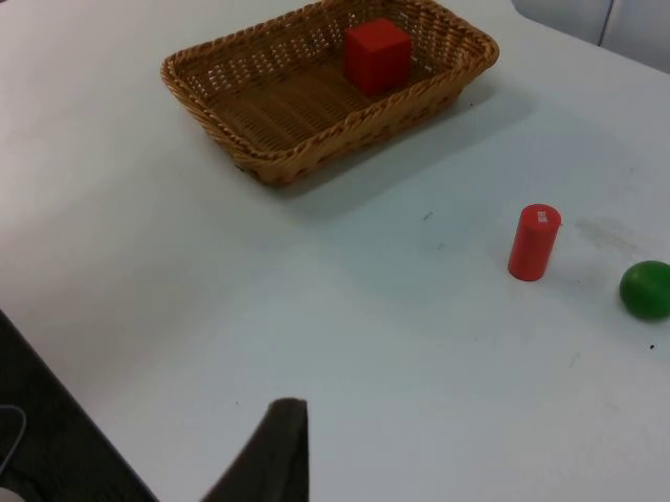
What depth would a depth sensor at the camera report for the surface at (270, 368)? 46.3 centimetres.
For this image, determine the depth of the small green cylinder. This photo doesn't show any small green cylinder.
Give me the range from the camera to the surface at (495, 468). 41.1 centimetres.
